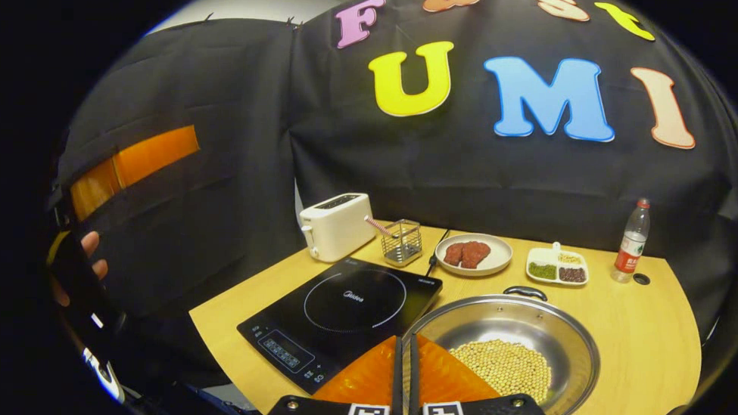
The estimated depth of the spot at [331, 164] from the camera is 103.8 cm.
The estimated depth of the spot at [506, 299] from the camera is 30.5 cm.
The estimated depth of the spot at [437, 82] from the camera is 67.3 cm.
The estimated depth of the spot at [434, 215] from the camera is 84.6 cm.
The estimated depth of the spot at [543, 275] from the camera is 42.7 cm.
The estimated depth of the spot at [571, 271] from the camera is 40.3 cm.
